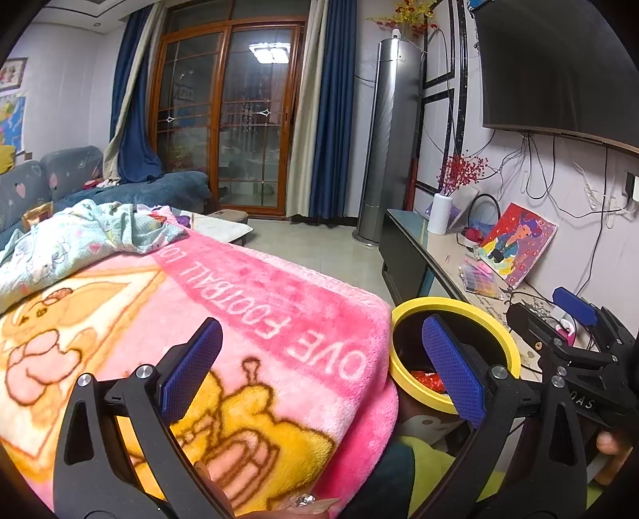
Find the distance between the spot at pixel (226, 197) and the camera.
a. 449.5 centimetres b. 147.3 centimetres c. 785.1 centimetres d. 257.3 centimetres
d

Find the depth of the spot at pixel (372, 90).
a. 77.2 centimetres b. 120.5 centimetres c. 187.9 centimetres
c

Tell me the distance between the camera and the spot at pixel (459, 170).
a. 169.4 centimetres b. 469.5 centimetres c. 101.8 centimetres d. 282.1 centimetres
c

